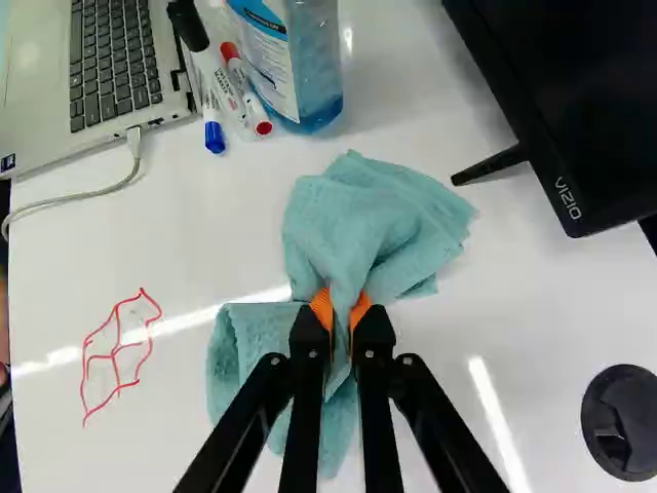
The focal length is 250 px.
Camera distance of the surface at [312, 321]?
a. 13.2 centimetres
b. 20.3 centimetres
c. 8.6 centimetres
a.

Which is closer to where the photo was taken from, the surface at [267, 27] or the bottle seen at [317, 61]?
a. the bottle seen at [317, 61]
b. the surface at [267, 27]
b.

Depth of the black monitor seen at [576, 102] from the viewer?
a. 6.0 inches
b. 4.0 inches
a.

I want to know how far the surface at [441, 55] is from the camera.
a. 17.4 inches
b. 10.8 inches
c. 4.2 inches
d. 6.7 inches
b.

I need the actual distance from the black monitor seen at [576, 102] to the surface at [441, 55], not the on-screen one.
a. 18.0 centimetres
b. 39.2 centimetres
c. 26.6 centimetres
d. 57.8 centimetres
a.

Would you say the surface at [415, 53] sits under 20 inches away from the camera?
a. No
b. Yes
b.

